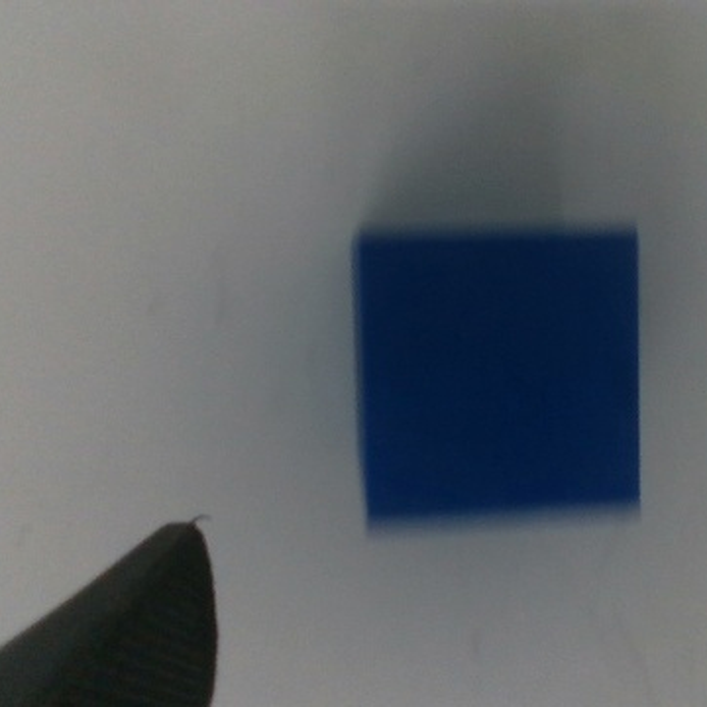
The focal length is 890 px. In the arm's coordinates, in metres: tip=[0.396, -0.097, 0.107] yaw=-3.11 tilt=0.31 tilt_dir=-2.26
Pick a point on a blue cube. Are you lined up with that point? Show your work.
Blue cube: pixel (499, 374)
Going straight down, the gripper lands at: (427, 496)
Offset right in the image ≈ 0.014 m
Offset up in the image ≈ 0.023 m
Image right, in the arm's axes = (cos(yaw), sin(yaw)) = (cos(-3.11), sin(-3.11)) = (-1.000, -0.032)
Image up, in the arm's axes = (-sin(yaw), cos(yaw)) = (0.032, -1.000)
Move = offset right × image right + offset up × image up = 0.014 × (-1.000, -0.032) + 0.023 × (0.032, -1.000) = (-0.013, -0.023) m
Target = tip + move = (0.396, -0.097) + (-0.013, -0.023) = (0.383, -0.120) m
Length of the move = √((-0.013)² + (-0.023)²) = 0.026 m
Lined up (within 0.02 m)? 0.026 ≥ 0.02, so no
